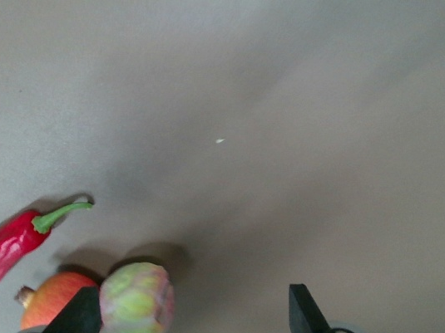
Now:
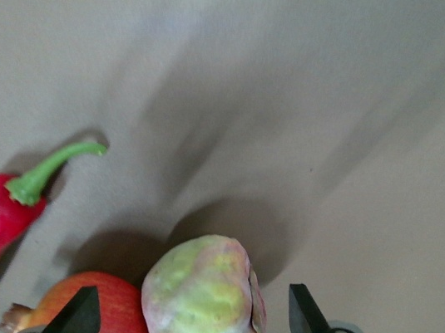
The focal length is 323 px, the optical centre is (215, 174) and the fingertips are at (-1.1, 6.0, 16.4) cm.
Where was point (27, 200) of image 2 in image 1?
[43, 231]
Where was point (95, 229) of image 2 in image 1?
[78, 246]
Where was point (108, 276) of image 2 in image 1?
[83, 277]
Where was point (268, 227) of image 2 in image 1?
[183, 261]
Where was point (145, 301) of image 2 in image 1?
[101, 296]
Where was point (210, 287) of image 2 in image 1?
[137, 295]
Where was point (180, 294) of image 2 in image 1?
[120, 296]
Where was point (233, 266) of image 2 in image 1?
[153, 285]
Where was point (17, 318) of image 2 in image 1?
[26, 294]
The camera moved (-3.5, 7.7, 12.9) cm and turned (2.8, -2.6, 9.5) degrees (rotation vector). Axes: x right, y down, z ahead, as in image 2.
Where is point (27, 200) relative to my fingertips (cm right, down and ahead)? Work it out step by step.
Same point in image 1: (43, 231)
Lens distortion: small
Corrected for the turn = (43, 231) rotated by (-2.8, 2.6, -9.5) degrees = (72, 272)
Parallax in y = 272 - 200 = 72 px
Pixels from centre = 272 - 174 = 98 px
Depth = (focal length * move down - pixels from centre * move ahead) / parallax = (323 * 7.7 - 98 * 12.9) / 72 = (2487.1 - 1264.2) / 72 = 1222.9 / 72 = 17.0 cm
Right of the camera = (x - centre x) * depth / focal length = (27 - 215) * 17.0 / 323 = -9.9 cm
Down from the camera = (y - centre y) * depth / focal length = (200 - 174) * 17.0 / 323 = 1.4 cm
Offset = (right, down, depth) - fingertips = (-9.9, 1.4, 17.0) - (-1.1, 6.0, 16.4) = (-8.8, -4.6, 0.6) cm
If I closed now, would that point be between the fingertips? no
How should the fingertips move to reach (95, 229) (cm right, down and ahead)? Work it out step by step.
Same point in image 1: (78, 246)
Lens distortion: small
Corrected for the turn = (78, 246) rotated by (-2.8, 2.6, -9.5) degrees = (108, 282)
Parallax in y = 282 - 229 = 53 px
Pixels from centre = 282 - 174 = 108 px
Depth = (focal length * move down - pixels from centre * move ahead) / parallax = (323 * 7.7 - 108 * 12.9) / 53 = (2487.1 - 1393.2) / 53 = 1093.9 / 53 = 20.6 cm
Right of the camera = (x - centre x) * depth / focal length = (95 - 215) * 20.6 / 323 = -7.7 cm
Down from the camera = (y - centre y) * depth / focal length = (229 - 174) * 20.6 / 323 = 3.5 cm
Offset = (right, down, depth) - fingertips = (-7.7, 3.5, 20.6) - (-1.1, 6.0, 16.4) = (-6.6, -2.5, 4.2) cm
If I closed now, would that point be between the fingertips? no
